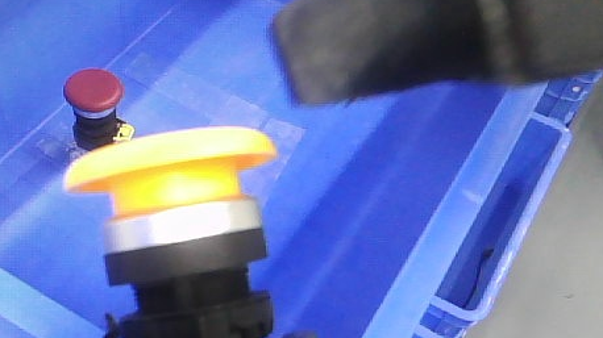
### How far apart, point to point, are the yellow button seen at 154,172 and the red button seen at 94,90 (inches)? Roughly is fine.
That's roughly 13 in.

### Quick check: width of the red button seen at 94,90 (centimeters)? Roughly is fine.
Somewhere near 4 cm.

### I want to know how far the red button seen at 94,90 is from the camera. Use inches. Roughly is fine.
That's 17 in.

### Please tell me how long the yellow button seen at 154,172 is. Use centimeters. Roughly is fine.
That's around 4 cm.

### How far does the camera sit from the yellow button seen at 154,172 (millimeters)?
The depth is 107 mm.

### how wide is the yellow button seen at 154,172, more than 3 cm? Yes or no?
no

